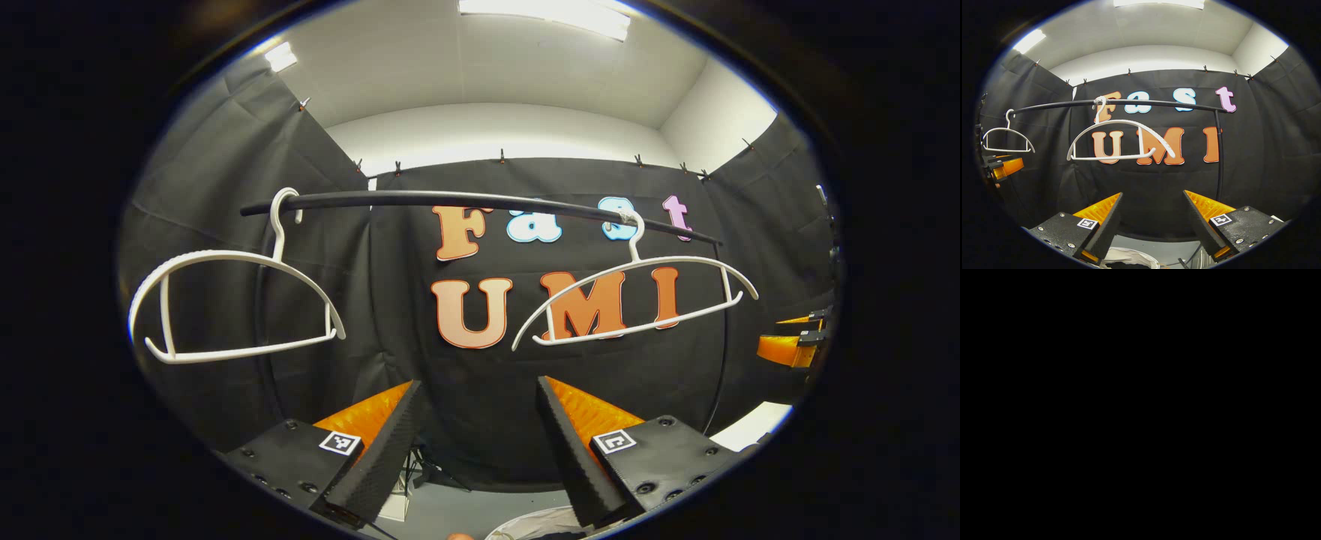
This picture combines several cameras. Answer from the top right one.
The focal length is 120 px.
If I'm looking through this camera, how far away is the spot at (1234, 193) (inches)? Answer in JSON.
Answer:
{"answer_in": 28}
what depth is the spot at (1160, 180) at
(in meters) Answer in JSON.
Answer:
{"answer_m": 0.88}
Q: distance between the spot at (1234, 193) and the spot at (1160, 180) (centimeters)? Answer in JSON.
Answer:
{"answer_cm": 73}
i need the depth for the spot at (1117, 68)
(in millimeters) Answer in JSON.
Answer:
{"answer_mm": 1437}
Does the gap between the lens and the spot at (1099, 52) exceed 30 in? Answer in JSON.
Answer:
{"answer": true}
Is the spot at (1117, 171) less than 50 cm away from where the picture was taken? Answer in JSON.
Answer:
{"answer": false}
